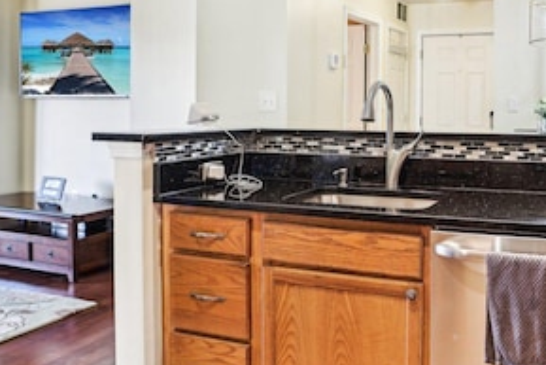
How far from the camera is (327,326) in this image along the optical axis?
2.00 meters

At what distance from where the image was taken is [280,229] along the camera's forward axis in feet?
6.73

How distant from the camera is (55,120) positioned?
5.44 m

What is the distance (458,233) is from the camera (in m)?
1.73

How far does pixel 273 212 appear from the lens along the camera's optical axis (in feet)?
6.76

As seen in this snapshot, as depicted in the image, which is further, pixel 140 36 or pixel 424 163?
pixel 140 36

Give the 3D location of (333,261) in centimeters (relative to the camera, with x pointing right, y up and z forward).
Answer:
(20, -25, 196)

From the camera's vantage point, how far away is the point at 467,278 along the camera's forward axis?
1.73 meters

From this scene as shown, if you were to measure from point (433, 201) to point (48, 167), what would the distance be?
13.7 feet

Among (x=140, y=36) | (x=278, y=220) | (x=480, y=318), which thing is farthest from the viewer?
(x=140, y=36)

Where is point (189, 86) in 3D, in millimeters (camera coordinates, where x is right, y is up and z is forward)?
(-544, 668, 4245)

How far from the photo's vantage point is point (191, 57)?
4200 mm

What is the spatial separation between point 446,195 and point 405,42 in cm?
460

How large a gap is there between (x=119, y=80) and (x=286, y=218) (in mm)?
3242

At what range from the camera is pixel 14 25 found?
548cm

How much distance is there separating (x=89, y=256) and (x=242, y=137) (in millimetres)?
2287

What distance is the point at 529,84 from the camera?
4.74 meters

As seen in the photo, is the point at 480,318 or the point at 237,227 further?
the point at 237,227

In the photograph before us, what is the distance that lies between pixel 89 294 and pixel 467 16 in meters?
4.55

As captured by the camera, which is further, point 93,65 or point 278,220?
point 93,65

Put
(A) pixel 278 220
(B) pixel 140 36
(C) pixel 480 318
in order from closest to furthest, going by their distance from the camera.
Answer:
(C) pixel 480 318 < (A) pixel 278 220 < (B) pixel 140 36

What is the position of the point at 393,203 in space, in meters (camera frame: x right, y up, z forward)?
(0.48, -0.08, 2.34)

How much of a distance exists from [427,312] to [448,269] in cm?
16
